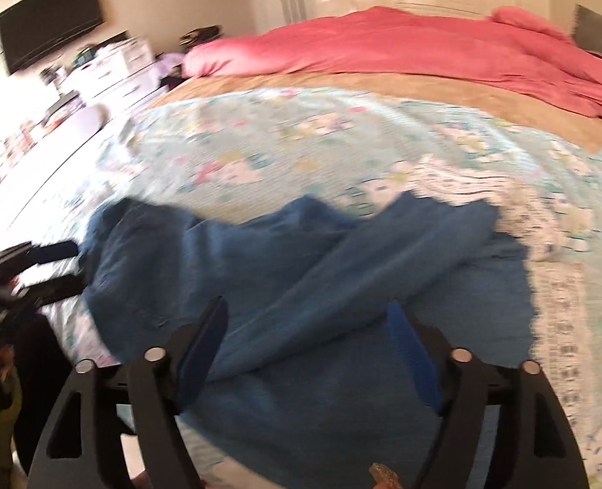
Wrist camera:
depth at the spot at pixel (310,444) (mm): 128
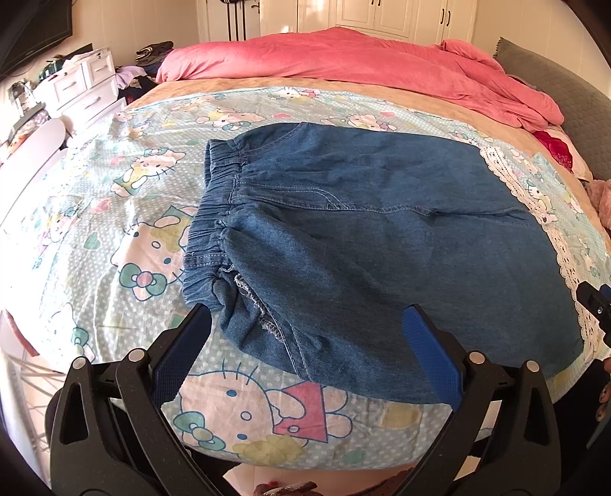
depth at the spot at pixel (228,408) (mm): 124
